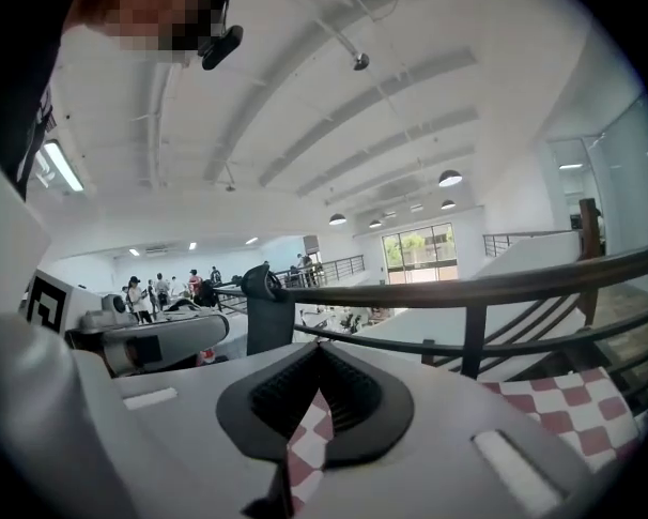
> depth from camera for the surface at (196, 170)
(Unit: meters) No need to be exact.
The depth is 2.7 metres.
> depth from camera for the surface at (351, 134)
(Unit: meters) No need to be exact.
The depth is 3.0 metres.
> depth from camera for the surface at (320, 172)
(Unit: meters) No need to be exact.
The depth is 4.4 metres.
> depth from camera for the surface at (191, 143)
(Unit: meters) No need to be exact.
The depth is 2.0 metres.
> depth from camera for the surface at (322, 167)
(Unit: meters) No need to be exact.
The depth is 4.2 metres.
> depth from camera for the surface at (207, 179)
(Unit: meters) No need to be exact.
The depth is 3.1 metres.
